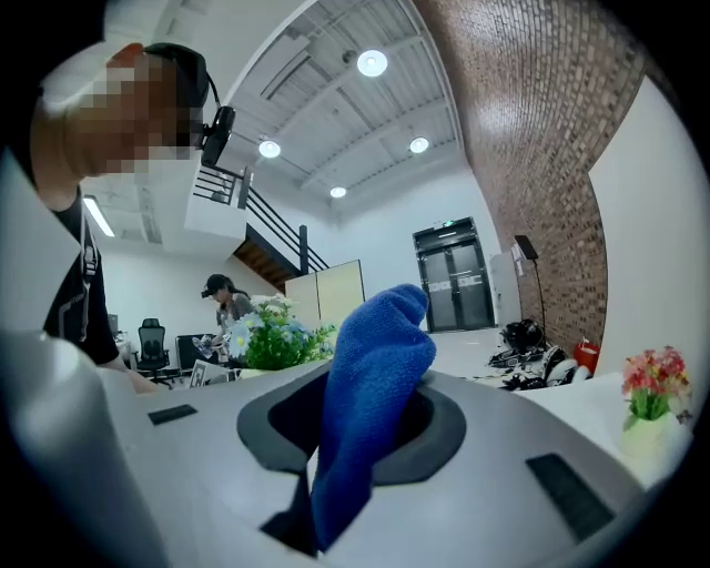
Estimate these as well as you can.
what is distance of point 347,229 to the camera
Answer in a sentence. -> The depth is 22.2 feet.
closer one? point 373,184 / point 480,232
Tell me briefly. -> Point 480,232.
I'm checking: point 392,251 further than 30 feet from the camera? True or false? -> false
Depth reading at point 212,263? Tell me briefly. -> Maybe 10.8 feet.
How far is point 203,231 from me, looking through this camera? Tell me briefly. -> Estimated at 7.2 feet.
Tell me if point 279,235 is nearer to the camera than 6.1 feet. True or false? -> false
